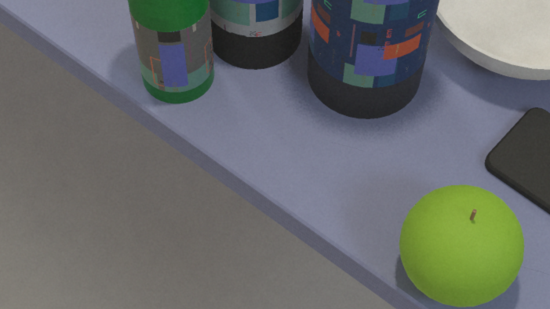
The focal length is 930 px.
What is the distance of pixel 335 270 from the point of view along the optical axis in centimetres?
134.3

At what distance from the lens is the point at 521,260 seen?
1.921ft

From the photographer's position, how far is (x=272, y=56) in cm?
71.2

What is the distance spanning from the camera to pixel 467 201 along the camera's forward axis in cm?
57.9

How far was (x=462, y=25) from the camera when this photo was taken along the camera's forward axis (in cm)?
74.0

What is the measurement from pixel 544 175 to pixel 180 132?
266 millimetres

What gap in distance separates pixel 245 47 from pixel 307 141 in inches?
3.39

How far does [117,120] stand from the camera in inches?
58.23

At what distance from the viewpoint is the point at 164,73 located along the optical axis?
672 mm

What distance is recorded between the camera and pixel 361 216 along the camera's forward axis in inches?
25.76

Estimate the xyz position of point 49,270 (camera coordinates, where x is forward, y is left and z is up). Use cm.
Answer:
(133.9, 32.7, -16.8)

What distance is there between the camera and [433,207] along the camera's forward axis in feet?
1.912

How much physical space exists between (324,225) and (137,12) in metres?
0.195

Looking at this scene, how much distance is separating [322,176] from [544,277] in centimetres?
16.7

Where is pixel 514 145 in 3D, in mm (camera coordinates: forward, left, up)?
(677, -174, 7)

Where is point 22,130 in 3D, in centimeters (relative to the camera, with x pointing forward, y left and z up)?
(146.7, 40.2, 3.8)
